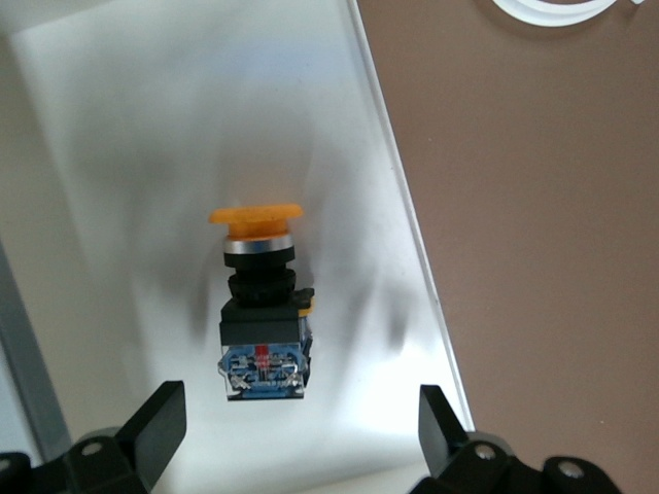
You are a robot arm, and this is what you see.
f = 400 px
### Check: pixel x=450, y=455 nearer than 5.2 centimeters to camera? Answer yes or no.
no

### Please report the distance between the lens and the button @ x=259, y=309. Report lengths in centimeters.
17

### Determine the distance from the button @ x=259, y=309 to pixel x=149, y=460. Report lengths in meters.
0.07

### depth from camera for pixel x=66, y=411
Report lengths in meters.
0.21

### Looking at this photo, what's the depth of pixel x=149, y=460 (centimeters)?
12

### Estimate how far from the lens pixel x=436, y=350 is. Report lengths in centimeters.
20

